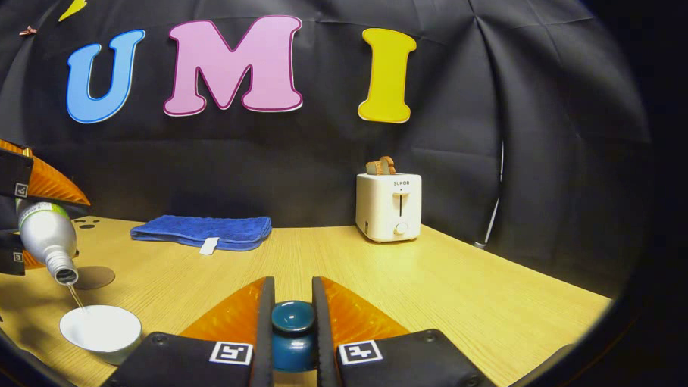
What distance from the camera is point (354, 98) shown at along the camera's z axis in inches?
24.49

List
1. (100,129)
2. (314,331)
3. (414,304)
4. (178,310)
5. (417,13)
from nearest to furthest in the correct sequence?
(314,331) → (178,310) → (414,304) → (100,129) → (417,13)

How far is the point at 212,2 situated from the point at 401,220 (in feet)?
2.792

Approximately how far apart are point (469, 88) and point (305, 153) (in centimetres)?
55.0

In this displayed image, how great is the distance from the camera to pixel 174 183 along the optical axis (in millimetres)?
573

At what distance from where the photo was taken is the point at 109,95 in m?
0.385

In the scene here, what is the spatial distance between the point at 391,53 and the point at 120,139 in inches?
33.40

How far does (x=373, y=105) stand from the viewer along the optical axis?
2.070 feet

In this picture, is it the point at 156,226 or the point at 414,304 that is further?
the point at 156,226

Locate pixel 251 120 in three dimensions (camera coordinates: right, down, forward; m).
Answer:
(-0.238, -0.221, 0.578)

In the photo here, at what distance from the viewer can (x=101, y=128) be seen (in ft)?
1.375

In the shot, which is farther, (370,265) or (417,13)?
(417,13)

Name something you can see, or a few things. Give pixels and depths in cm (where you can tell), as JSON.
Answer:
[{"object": "bottle", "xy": [48, 236]}, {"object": "round brown coaster", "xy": [95, 277]}, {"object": "wooden table", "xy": [449, 296], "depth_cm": 29.8}, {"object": "folded blue towel", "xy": [202, 230], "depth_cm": 54.7}, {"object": "white toaster", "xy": [388, 205], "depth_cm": 52.8}, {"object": "teacup", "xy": [101, 329]}]

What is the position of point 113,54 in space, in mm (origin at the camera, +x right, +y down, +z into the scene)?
(-641, -461, 338)

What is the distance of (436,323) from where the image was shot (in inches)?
9.32

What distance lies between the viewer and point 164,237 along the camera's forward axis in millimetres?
487

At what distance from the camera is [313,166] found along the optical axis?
0.674m

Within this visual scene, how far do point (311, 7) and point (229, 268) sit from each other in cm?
77.8
